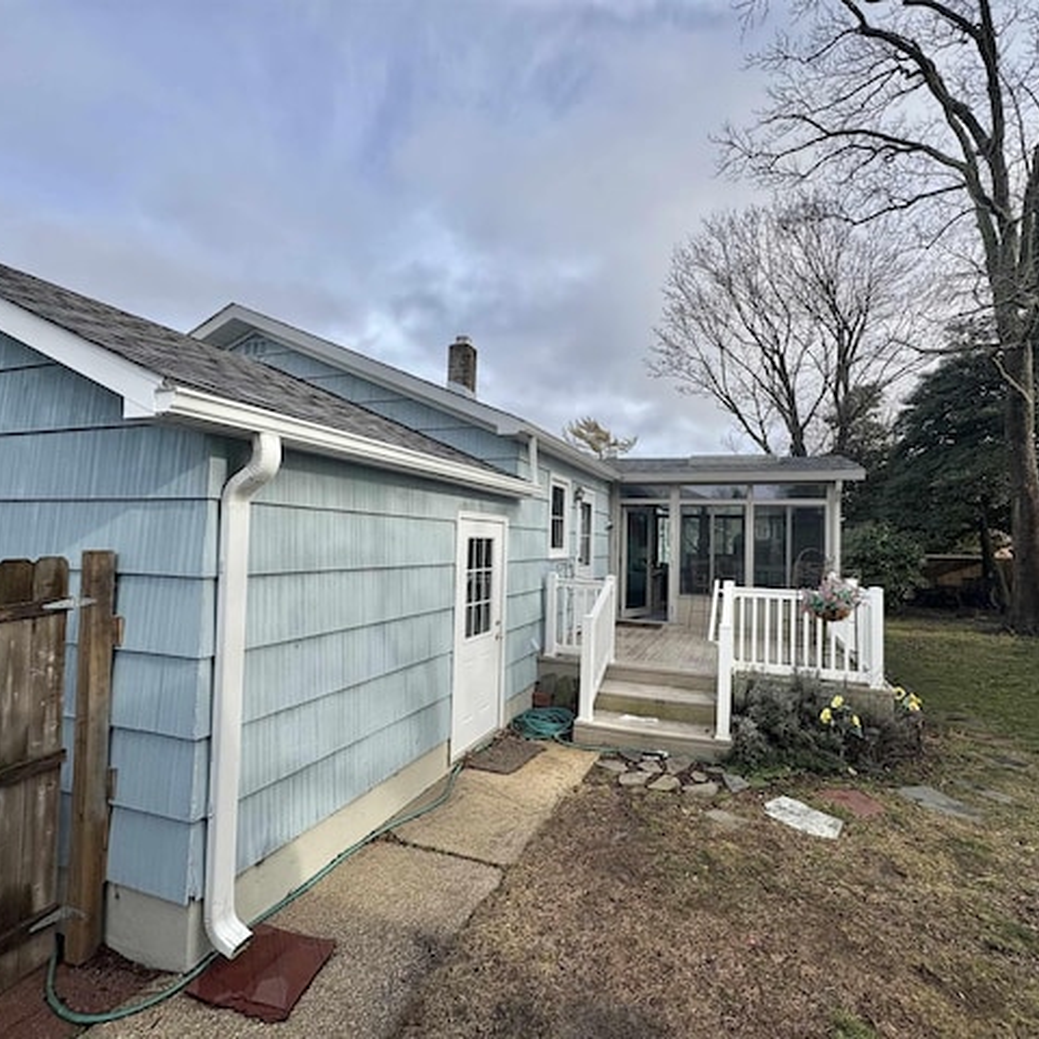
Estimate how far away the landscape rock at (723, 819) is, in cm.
427.9
